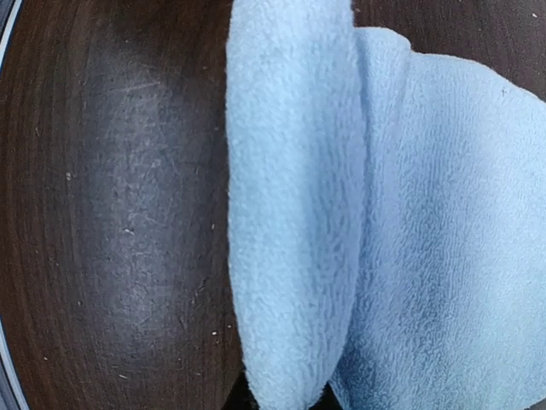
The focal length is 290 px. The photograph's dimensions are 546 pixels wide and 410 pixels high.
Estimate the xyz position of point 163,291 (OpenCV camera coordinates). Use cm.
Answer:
(-4.1, 3.2, 9.5)

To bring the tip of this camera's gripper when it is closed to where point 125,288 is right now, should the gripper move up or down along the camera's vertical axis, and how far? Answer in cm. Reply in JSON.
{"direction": "up", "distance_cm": 2.3}

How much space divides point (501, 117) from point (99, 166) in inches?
6.38

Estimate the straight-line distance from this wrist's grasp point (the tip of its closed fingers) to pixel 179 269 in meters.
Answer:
0.048

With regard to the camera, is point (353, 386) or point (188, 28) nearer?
point (353, 386)

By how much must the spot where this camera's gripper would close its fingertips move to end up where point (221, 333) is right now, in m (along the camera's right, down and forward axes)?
(-0.022, -0.007, 0.005)

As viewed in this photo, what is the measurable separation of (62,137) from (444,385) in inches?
7.40

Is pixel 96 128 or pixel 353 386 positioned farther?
pixel 96 128

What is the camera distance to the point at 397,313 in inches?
3.60

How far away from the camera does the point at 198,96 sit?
0.092 meters

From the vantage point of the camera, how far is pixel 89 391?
0.310ft

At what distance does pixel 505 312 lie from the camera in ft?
0.315

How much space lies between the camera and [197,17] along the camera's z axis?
90 millimetres

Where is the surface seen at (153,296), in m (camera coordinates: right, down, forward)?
(-0.045, 0.034, 0.095)

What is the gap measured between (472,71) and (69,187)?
169 mm

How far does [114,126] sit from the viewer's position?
0.296 feet

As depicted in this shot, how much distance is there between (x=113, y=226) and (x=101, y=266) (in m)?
0.016

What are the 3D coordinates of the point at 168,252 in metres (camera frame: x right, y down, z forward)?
(-0.038, 0.017, 0.094)

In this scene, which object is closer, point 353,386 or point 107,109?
point 353,386

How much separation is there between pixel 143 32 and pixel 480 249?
155 millimetres

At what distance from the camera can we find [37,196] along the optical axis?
8.9cm

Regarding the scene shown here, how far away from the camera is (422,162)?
0.302 ft

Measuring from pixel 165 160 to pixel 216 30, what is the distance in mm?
51

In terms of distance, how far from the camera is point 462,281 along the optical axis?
94 millimetres

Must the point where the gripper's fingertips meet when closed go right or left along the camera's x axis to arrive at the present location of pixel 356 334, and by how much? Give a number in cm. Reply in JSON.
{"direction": "right", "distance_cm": 2.6}
